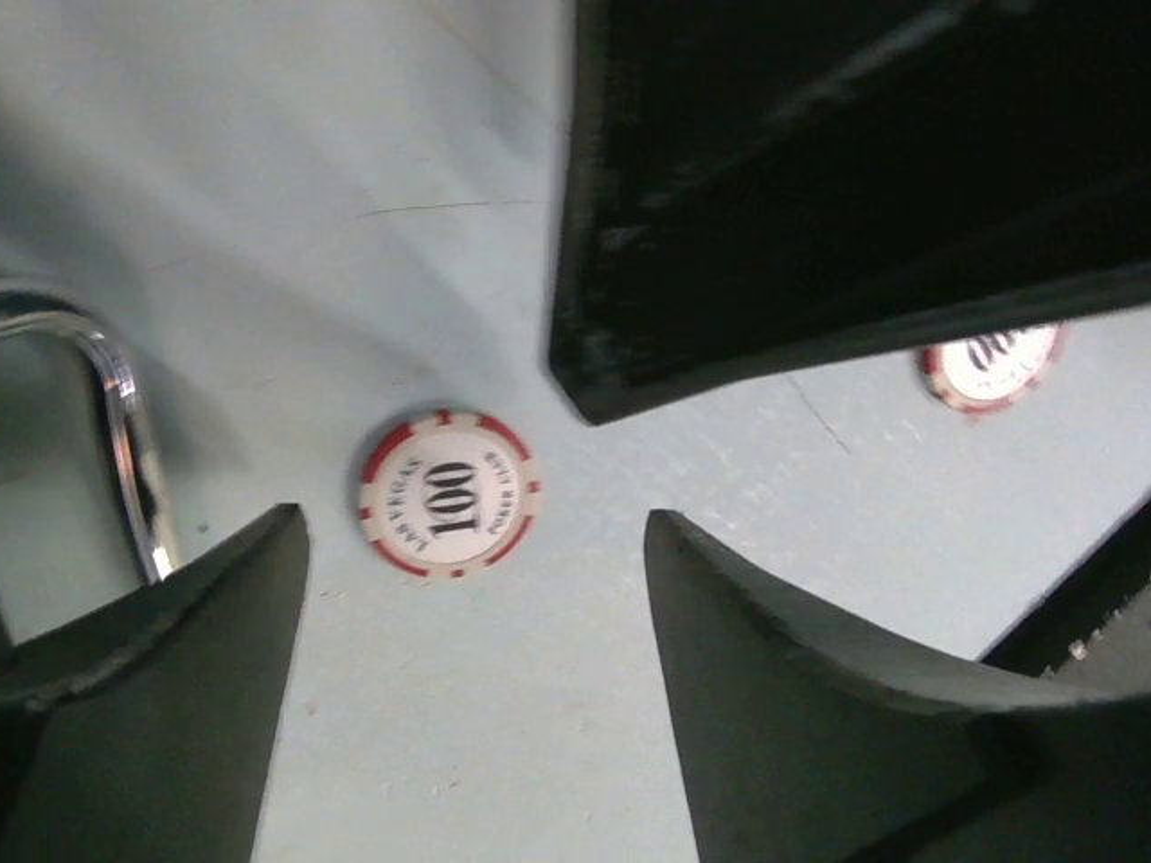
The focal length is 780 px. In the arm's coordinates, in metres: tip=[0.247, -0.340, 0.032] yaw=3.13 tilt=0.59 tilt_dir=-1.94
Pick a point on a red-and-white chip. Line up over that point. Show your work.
Red-and-white chip: at (448, 475)
Spot straight below the gripper: (447, 478)
Error right in the picture ≈ 0.000 m
Error up in the picture ≈ 0.001 m
Picture right, in the arm's axes = (cos(yaw), sin(yaw)) = (cos(3.13), sin(3.13)) = (-1.000, 0.012)
Picture up, in the arm's axes = (-sin(yaw), cos(yaw)) = (-0.012, -1.000)
Move = error right × picture right + error up × picture up = 0.000 × (-1.000, 0.012) + 0.001 × (-0.012, -1.000) = (0.000, -0.001) m
Goal = tip + move = (0.247, -0.340) + (0.000, -0.001) = (0.247, -0.341) m
Distance to move = √(0.000² + (-0.001)²) = 0.001 m
Already lined up (within 0.02 m)? 0.001 < 0.02, so yes
